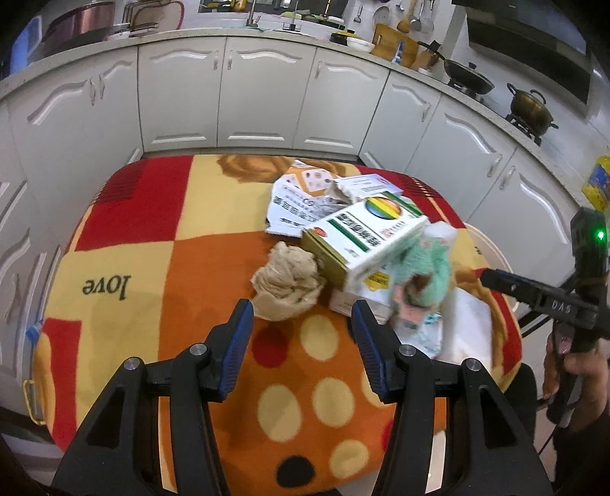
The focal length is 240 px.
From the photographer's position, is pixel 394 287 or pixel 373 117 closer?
pixel 394 287

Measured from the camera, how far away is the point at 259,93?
101.6cm

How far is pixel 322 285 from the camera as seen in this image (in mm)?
173

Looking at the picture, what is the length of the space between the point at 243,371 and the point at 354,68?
4.623 feet

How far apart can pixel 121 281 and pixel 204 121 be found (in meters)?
1.203

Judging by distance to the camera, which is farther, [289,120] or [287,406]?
[289,120]

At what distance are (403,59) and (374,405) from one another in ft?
5.669

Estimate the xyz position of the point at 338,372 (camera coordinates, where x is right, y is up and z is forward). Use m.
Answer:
(0.028, -0.092, 0.159)

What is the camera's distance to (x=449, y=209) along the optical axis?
0.371m

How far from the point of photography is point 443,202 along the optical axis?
380 mm

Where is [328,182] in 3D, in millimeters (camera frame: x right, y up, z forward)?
(30, 77, 261)

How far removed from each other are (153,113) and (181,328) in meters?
1.284

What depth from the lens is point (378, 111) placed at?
47.51 inches

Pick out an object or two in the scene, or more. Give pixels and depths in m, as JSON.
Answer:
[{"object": "crumpled beige paper wad", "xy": [286, 286], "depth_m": 0.161}, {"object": "glossy white carton", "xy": [362, 237], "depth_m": 0.165}]

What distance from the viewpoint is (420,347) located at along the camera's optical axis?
165 millimetres

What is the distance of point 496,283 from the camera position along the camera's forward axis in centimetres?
16.3

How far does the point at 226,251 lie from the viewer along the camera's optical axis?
21.2 cm

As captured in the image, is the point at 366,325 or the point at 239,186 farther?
the point at 239,186
